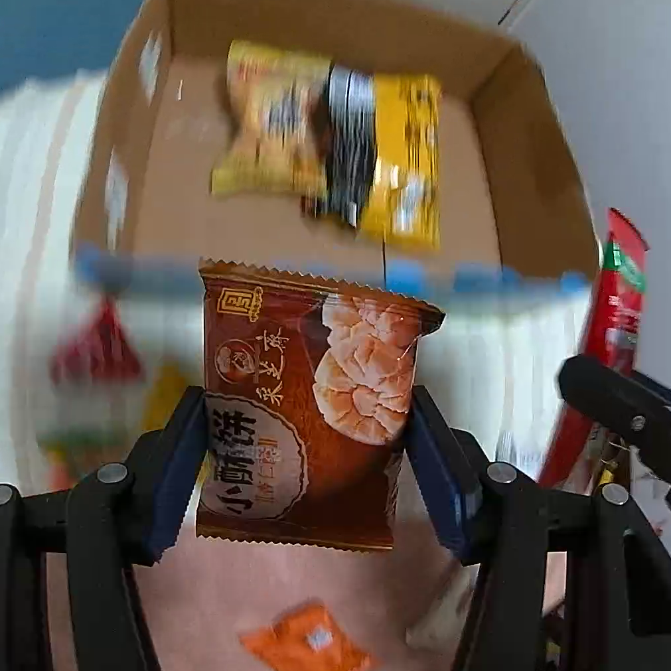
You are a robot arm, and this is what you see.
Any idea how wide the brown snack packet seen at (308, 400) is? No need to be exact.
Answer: 2 in.
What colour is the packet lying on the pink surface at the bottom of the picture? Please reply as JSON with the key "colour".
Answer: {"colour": "orange"}
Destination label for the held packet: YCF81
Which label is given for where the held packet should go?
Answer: The held packet should go to YCF81.
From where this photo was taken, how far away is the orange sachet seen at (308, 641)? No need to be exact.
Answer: 10 in.
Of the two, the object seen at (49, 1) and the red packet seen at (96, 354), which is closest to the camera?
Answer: The red packet.
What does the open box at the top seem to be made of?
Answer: It seems to be made of cardboard.
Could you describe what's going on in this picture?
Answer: A black gripper is holding up a packaged snack with Chinese writing on it. Behind it is an open box with other snack packets inside, resting on a striped cloth. More colourful packets are scattered around, and part of a second gripper can be seen at the right.
